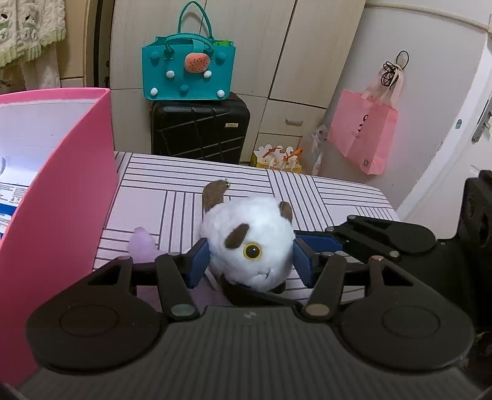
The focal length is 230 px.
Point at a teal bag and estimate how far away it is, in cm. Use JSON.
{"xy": [181, 66], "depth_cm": 61.8}
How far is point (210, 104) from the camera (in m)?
0.742
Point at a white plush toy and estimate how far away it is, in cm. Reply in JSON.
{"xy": [250, 236], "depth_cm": 14.0}
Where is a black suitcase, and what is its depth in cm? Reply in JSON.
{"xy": [209, 131], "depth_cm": 77.0}
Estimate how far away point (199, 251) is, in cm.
12.7
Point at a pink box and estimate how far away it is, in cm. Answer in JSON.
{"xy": [57, 134], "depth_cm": 16.6}
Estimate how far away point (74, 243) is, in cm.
11.8
